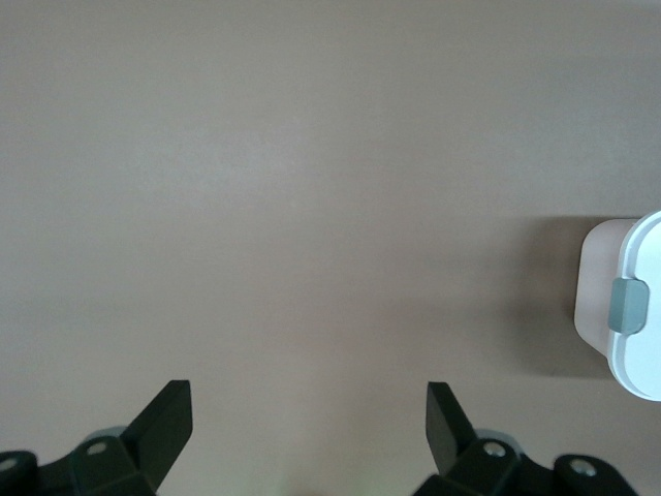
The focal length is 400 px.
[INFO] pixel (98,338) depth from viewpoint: 67.4 cm
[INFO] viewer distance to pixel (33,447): 70.5 cm
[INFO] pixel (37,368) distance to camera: 68.6 cm
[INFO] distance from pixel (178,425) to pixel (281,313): 51.4 cm
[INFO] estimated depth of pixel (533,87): 59.0 cm
